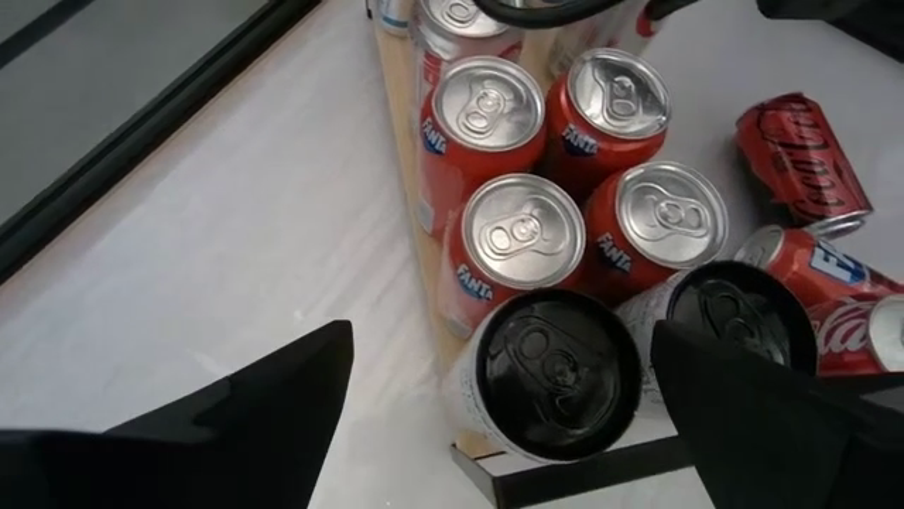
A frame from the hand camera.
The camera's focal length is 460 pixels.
- To shift a zoomed-in viewing window from the strawberry can at [513, 245] over to the red can at [808, 188], would the window move left or right?
A. left
B. right
- B.
- Suppose a tracker confused the two and placed the red can at [808, 188] at the black-topped can at [541, 383]'s location. In the image, is its error toward the right or left?
A. right
B. left
- B.
- Would it be correct to say the red can at [808, 188] sits farther from the lens than the black-topped can at [541, 383]?
A. no
B. yes
- B.
